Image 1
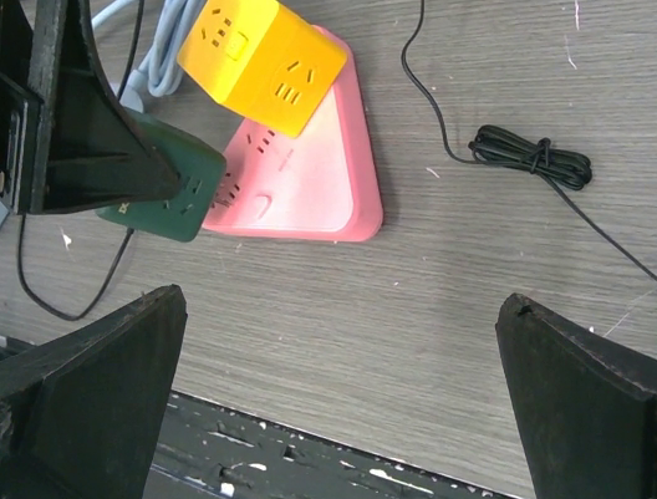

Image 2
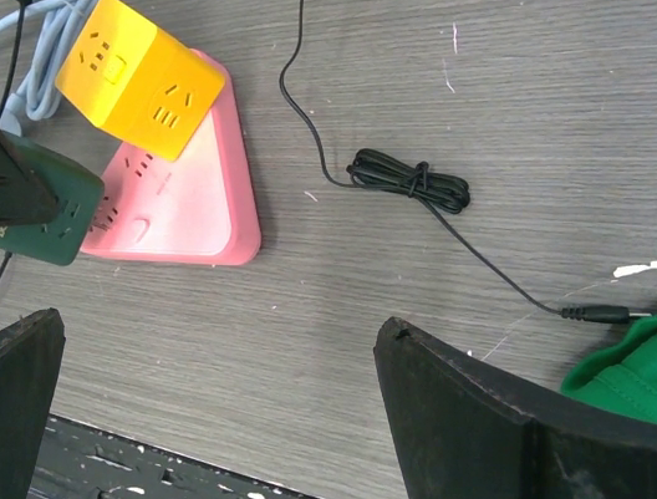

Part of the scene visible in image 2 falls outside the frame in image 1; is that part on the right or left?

Right.

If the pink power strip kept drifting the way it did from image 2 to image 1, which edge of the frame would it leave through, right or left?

Right.

